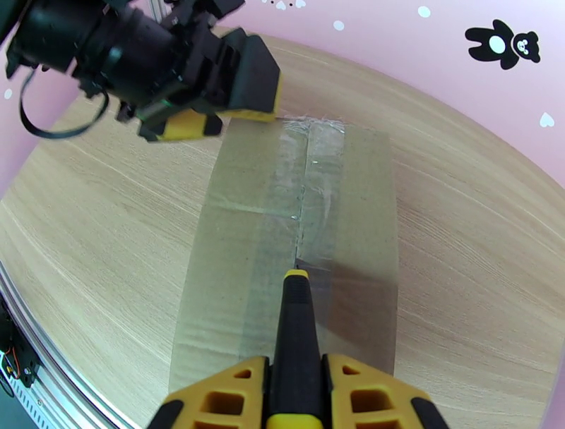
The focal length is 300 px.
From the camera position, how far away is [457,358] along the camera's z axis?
30.4 centimetres

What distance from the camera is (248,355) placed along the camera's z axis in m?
0.153

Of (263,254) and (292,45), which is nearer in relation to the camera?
(263,254)

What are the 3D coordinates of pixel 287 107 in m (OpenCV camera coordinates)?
(-0.007, -0.184, 0.454)

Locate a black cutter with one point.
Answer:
(296, 317)

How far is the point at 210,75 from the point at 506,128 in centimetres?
56.7

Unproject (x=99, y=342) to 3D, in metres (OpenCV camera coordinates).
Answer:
(-0.246, 0.154, 0.292)

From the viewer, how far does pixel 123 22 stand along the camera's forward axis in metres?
0.114

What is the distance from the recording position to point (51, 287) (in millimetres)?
313

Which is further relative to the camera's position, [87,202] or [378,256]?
[87,202]

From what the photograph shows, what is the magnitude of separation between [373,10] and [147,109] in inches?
18.15

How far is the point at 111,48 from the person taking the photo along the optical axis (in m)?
0.116

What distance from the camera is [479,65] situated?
0.381m

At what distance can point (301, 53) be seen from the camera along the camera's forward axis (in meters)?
0.524

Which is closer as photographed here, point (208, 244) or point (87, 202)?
point (208, 244)

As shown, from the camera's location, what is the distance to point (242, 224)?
186 millimetres

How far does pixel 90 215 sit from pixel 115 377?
0.773 feet

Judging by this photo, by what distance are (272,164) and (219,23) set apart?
0.602 metres
